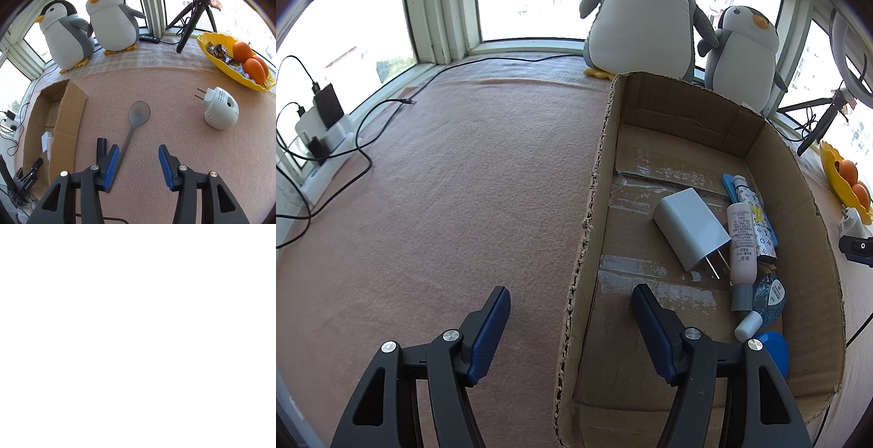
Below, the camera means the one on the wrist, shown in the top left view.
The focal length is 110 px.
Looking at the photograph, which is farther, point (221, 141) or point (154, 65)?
point (154, 65)

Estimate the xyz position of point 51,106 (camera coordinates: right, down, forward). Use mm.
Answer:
(-266, -42, 244)

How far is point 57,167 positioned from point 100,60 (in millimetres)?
297

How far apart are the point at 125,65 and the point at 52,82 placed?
336 millimetres

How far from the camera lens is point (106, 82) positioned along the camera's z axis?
0.225 metres

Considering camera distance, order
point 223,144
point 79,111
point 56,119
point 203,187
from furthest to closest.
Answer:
point 56,119
point 79,111
point 223,144
point 203,187

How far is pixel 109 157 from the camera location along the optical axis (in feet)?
0.288

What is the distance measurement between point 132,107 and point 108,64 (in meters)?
0.166

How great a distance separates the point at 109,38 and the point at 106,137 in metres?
0.255

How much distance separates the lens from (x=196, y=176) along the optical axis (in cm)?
6.5

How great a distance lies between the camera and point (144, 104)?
0.604ft

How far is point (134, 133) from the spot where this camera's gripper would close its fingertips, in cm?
4.4

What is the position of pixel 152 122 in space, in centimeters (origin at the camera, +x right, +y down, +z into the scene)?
(2.2, 0.4, 17.1)

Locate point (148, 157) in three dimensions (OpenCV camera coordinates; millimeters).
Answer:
(15, 57, 153)

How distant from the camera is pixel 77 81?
25.6cm

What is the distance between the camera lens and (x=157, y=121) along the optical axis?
170 mm

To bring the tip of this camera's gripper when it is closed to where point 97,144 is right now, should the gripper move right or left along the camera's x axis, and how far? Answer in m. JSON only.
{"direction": "left", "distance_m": 0.068}

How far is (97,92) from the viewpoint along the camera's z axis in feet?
0.721

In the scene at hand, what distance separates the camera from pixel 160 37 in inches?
10.25

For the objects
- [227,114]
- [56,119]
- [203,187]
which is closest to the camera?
[203,187]

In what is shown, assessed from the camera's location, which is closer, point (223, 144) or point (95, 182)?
point (95, 182)

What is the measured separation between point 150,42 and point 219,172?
0.364 meters

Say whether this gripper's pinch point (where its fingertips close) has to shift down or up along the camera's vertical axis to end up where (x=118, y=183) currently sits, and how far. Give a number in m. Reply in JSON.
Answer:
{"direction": "down", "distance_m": 0.066}

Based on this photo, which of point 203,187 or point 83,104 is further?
point 83,104

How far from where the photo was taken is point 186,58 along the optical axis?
0.211m

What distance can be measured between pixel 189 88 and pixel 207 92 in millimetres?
57

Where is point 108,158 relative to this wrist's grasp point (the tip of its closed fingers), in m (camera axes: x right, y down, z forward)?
(-0.027, -0.002, -0.044)
